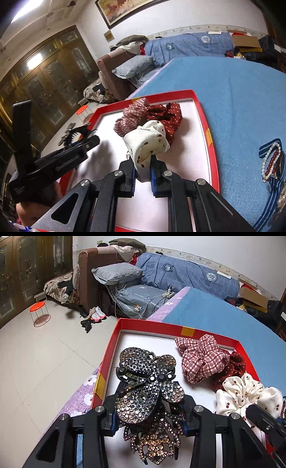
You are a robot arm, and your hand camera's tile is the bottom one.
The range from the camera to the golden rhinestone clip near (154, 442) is 6.1cm.
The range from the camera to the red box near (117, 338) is 20.0cm.
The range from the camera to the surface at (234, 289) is 108.4cm.
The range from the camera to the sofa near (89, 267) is 113.9cm.
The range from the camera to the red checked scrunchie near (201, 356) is 15.5cm.
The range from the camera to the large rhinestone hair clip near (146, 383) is 7.2cm.
